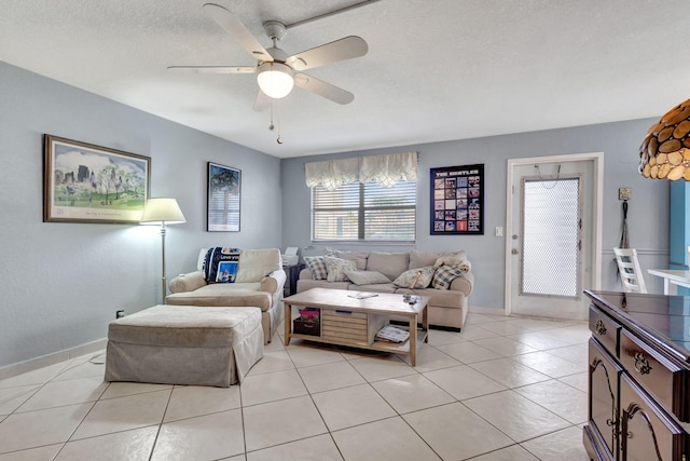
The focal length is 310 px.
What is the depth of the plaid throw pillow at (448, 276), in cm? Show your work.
Edge pixels: (434, 288), (457, 266)
Physical size: about 36.4 cm
Size in pixels = sqrt((457 - 434)^2 + (288 - 266)^2) = 32 px
Distance = focal length * physical size / size in pixels = 310 * 36.4 / 32 = 352.6 cm
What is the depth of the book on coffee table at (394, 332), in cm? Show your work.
Edge pixels: (377, 332), (408, 337)
Physical size: about 28.6 cm
Size in pixels = sqrt((408 - 377)^2 + (337 - 332)^2) = 31 px
Distance = focal length * physical size / size in pixels = 310 * 28.6 / 31 = 286.0 cm
